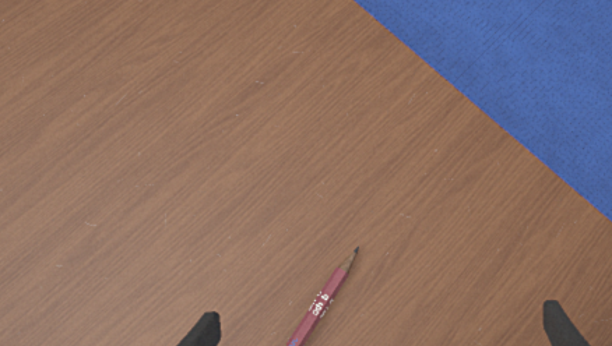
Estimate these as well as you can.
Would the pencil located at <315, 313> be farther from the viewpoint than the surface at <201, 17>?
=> No.
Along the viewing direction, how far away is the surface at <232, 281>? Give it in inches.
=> 17.2 in.
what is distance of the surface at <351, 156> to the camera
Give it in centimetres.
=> 45.9 cm.
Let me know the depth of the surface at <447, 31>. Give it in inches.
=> 58.0 in.
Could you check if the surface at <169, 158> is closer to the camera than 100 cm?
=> Yes.
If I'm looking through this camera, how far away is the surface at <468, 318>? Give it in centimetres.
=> 41.9 cm.
